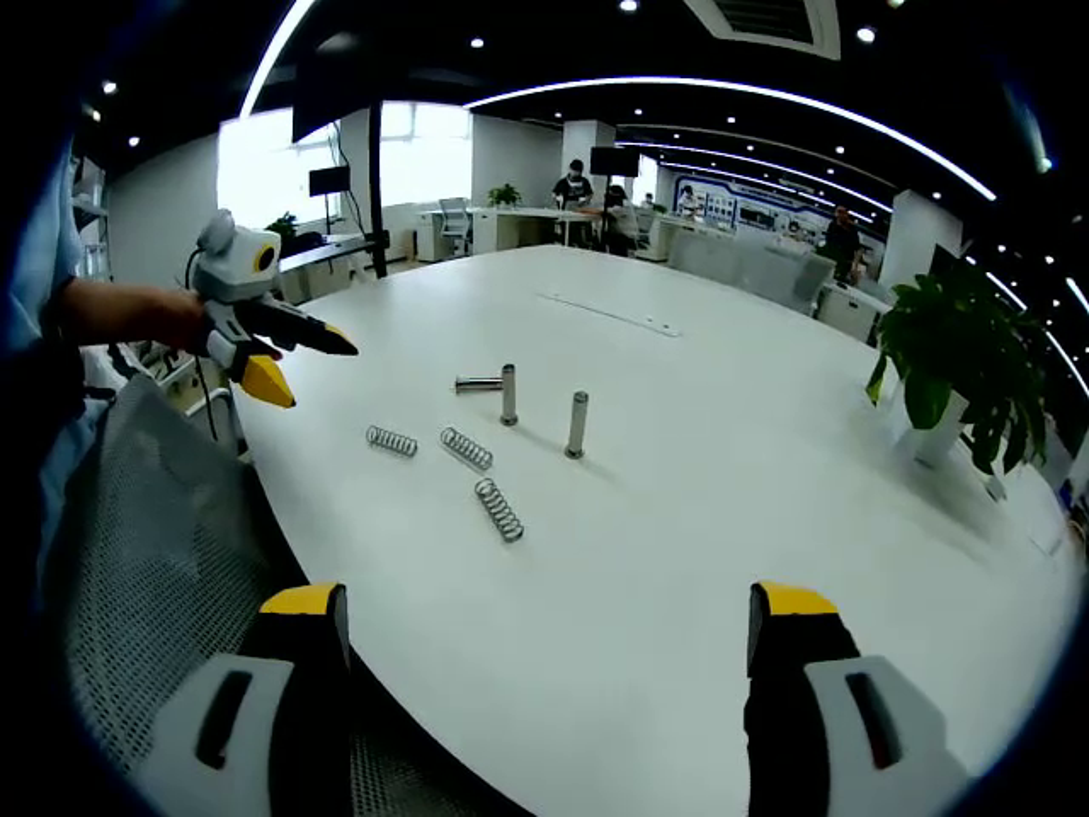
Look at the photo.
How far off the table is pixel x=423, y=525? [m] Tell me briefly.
It's 0.000m up.

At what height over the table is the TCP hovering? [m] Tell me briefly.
The tips are 0.079m up.

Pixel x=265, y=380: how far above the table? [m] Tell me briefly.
Its height is 0.105m.

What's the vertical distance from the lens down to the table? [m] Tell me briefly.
It's 0.202m up.

